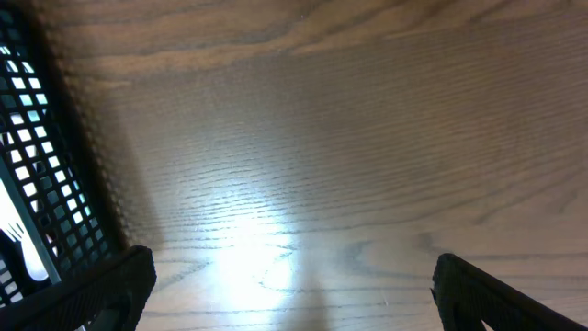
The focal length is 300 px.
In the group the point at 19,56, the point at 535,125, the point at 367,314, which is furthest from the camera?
the point at 367,314

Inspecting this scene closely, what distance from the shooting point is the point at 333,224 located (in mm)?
286

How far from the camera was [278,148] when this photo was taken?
26.8cm

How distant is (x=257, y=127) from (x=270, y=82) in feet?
0.132

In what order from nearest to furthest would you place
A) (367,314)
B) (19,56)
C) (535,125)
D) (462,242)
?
1. (19,56)
2. (535,125)
3. (462,242)
4. (367,314)

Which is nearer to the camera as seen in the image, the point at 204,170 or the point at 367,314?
the point at 204,170

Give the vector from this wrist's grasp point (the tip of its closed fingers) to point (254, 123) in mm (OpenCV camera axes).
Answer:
(-33, -70, 167)

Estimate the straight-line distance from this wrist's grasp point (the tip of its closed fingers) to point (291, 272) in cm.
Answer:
22.0

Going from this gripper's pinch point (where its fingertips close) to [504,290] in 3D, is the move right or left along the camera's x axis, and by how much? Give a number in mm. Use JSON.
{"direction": "right", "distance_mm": 50}

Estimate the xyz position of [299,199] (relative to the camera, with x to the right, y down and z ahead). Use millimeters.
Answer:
(8, 33, 280)

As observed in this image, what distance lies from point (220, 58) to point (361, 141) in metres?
0.140

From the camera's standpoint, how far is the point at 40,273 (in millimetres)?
286

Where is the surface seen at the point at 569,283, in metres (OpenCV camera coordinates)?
(0.280, 0.120, 0.298)

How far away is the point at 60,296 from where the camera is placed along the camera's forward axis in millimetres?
65

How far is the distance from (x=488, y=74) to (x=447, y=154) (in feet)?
0.237

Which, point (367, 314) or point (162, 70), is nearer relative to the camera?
point (162, 70)

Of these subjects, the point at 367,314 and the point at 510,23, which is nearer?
the point at 510,23

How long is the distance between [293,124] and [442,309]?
19.4cm

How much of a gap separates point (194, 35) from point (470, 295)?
0.252 meters

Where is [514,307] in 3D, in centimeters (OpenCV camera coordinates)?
(4.7, 3.0, 6.3)

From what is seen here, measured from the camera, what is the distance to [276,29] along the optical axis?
0.793ft

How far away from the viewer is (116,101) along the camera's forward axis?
26.0 cm

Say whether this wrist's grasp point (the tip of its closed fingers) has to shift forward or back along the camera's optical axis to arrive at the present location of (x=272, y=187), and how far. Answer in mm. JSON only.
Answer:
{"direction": "forward", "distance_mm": 183}

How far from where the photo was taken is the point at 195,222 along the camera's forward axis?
0.949 feet

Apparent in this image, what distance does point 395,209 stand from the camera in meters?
0.281

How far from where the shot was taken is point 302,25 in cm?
24.0

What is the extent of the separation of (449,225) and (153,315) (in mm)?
320
